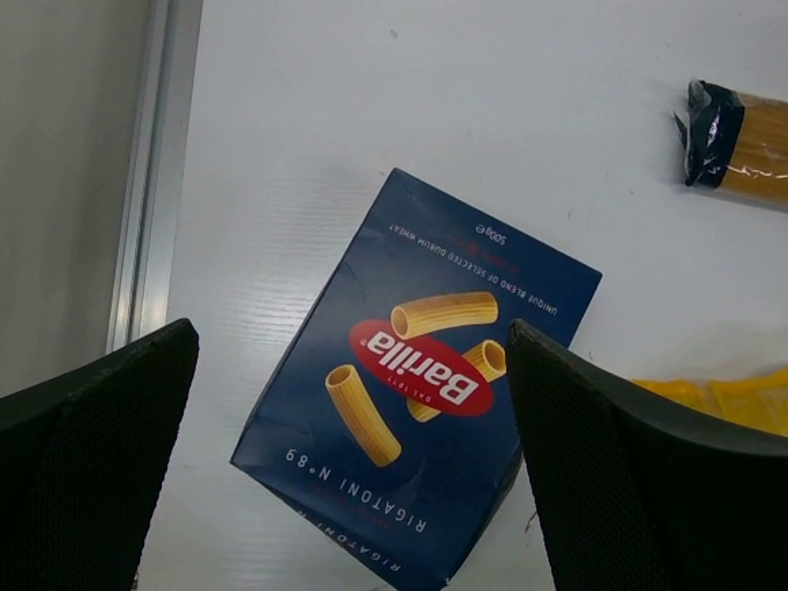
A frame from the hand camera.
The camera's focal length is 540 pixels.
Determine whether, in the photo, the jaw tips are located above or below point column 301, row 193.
below

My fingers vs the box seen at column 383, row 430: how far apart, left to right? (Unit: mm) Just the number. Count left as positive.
-14

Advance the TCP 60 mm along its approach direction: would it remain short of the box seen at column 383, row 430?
no

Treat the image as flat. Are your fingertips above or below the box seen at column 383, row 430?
above

